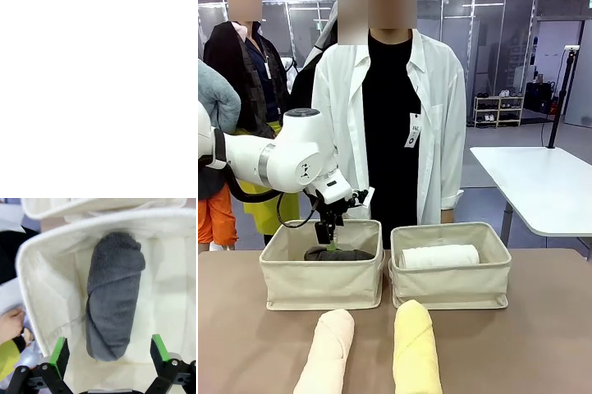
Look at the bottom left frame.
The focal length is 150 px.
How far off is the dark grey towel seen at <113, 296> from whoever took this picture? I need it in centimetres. 19.7
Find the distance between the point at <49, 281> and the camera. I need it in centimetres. 20.2
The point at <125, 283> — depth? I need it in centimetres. 18.7
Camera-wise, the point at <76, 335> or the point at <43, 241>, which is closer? point at <43, 241>
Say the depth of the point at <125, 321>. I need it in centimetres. 21.8
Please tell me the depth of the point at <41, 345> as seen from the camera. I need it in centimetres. 18.5
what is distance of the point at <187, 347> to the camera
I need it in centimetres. 22.7
